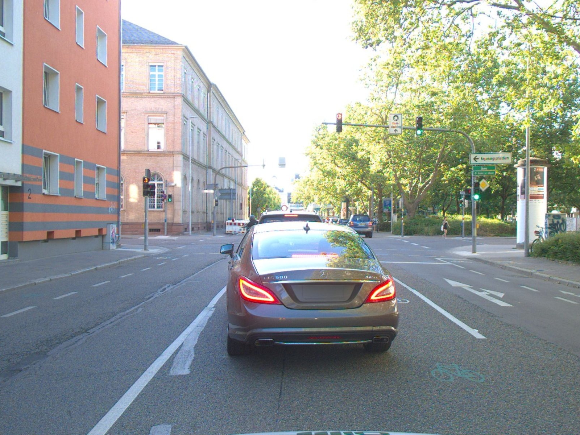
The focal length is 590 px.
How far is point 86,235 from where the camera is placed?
2333cm

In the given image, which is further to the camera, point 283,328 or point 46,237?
point 46,237

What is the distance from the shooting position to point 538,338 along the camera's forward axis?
756cm

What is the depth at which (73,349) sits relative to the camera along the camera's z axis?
7138mm

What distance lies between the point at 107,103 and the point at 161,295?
53.7 feet

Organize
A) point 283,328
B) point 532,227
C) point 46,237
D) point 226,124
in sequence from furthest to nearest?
point 226,124
point 532,227
point 46,237
point 283,328

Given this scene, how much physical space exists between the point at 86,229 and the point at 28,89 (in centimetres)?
654

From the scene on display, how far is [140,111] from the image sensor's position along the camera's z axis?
1753 inches

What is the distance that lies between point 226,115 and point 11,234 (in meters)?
52.6

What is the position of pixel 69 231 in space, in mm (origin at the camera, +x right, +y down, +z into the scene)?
(-8022, 488, 21607)

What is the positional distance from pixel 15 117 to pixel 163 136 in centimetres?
2749

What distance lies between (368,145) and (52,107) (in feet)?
130

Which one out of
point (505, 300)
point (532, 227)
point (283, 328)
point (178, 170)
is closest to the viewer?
point (283, 328)

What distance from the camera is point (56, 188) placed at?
68.2 feet

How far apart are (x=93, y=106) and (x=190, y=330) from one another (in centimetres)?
1826

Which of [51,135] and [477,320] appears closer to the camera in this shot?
[477,320]

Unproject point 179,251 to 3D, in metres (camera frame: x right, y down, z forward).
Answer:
(-4.94, 1.46, 26.54)

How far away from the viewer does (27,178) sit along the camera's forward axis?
18.4m

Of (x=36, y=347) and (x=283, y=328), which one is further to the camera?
(x=36, y=347)

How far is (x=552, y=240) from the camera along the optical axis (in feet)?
67.3

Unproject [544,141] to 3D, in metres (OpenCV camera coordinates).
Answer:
(20.81, -5.94, 47.04)

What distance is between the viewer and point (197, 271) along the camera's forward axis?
16.8 meters

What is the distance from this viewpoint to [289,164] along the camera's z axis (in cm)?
4786
